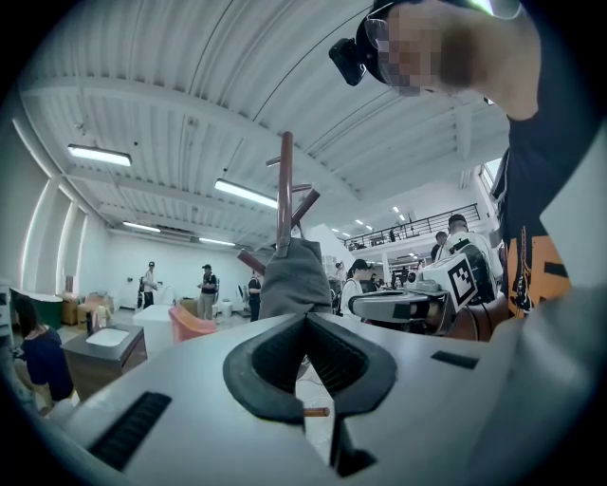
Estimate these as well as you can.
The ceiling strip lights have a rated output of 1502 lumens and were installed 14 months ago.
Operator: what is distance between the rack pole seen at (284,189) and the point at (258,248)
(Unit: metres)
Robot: Around 4.81 m, point to point.
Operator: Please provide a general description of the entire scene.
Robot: The photo shows a wide, fisheye view of a large indoor space with a pale ribbed ceiling, strip lights and a railed upper level. A gripper with dark jaws occupies the foreground, with an upright object partly wrapped in grey material behind it. A person wearing head-mounted equipment leans in from the right, while several other people are visible in the background.
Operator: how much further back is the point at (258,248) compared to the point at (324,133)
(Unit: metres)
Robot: Approximately 3.36 m.
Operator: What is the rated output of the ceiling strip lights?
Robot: 1502 lumens
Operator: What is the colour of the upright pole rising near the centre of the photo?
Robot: The upright pole is reddish-brown.
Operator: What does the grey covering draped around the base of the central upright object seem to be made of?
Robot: It seems to be fabric.
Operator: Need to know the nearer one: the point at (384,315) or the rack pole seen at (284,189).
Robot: The point at (384,315) is closer.
